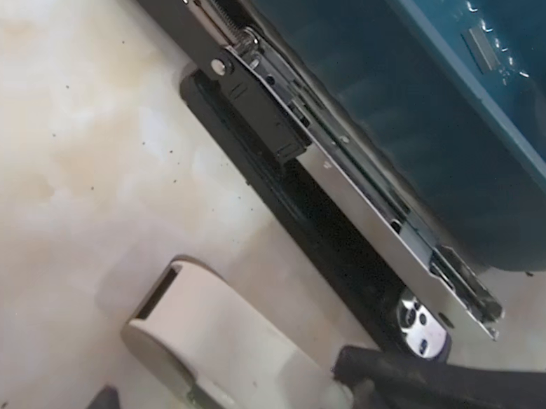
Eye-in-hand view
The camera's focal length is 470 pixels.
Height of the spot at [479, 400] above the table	7.6 centimetres
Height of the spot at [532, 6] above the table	3.2 centimetres
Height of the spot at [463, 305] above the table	3.7 centimetres
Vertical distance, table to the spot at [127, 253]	0.0 centimetres
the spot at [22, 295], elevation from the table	0.0 centimetres
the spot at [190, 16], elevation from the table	2.5 centimetres
